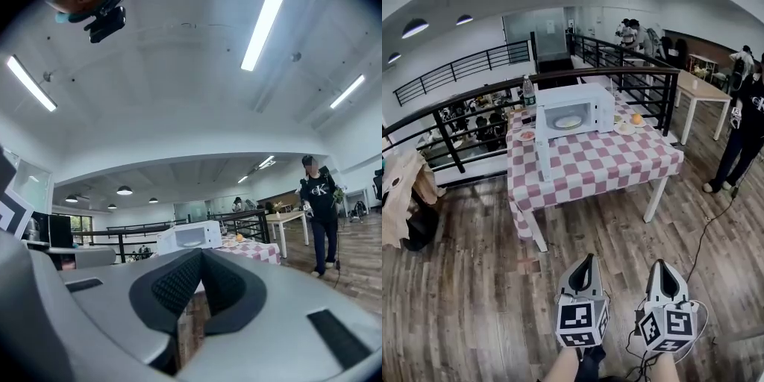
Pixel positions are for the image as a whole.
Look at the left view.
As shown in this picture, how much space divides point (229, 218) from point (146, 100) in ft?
9.52

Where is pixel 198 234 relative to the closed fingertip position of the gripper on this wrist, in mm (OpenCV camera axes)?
(65, 380, 981)

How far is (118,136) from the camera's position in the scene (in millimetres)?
2017

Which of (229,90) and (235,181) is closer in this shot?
(229,90)

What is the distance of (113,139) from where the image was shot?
2.01 metres

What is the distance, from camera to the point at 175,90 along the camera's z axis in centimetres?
186.7

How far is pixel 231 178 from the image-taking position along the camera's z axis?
17.926 ft

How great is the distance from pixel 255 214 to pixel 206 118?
2.17m

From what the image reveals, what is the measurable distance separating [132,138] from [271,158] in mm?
4772

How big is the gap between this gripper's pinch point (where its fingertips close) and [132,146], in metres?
2.38

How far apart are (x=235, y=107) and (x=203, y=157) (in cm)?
168.6

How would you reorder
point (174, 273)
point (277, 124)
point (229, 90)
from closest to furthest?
point (174, 273), point (229, 90), point (277, 124)

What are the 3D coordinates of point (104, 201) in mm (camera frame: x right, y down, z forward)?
(-4586, 531, 5248)

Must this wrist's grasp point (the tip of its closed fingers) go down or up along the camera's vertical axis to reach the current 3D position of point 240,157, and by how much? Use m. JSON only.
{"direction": "up", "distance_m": 0.776}

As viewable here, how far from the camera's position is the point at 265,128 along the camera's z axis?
220.0cm

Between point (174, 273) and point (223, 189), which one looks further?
point (223, 189)

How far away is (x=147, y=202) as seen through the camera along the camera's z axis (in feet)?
17.80

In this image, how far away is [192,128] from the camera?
6.937ft

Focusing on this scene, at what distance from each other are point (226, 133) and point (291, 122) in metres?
2.48

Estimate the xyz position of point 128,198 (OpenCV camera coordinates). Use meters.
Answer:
(-3.177, 0.359, 5.398)

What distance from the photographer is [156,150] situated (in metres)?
1.99

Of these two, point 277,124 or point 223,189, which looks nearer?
point 277,124

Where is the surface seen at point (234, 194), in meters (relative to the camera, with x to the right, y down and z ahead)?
(2.202, 0.173, 5.405)

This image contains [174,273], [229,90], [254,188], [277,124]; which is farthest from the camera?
[254,188]

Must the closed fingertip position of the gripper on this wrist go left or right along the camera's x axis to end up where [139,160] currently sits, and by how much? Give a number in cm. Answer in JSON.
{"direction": "left", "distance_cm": 93.9}

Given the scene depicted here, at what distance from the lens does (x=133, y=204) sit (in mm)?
5365

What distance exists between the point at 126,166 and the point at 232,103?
2.79 meters
